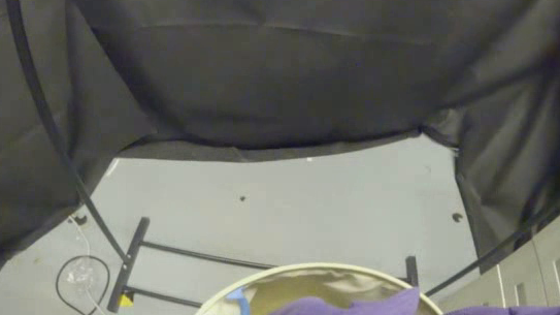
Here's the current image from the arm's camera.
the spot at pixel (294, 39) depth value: 0.93 m
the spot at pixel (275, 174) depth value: 1.17 m
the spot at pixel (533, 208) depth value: 1.03 m
